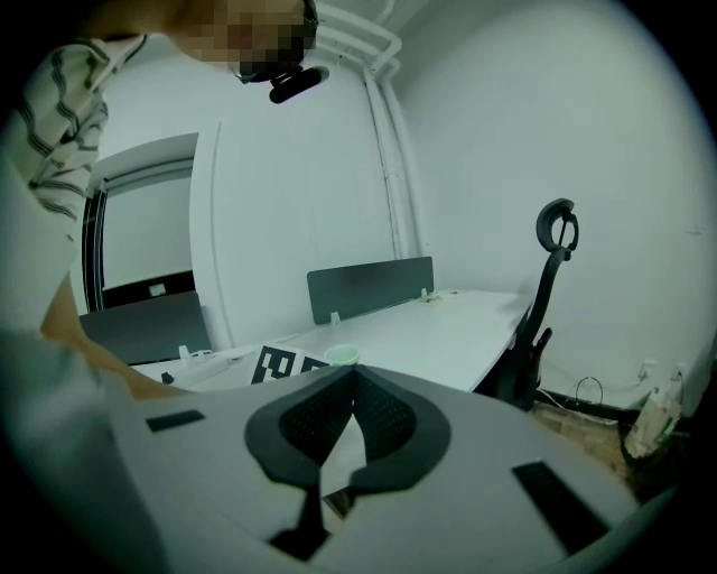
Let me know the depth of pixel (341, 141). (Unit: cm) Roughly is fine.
From the lens, pixel (341, 141) is about 86 centimeters away.
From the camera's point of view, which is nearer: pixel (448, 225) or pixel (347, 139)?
Comparing pixel (448, 225) and pixel (347, 139), the smaller distance from the camera belongs to pixel (347, 139).
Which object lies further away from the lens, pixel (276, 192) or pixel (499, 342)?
Of pixel (276, 192) and pixel (499, 342), the one farther from the camera is pixel (276, 192).
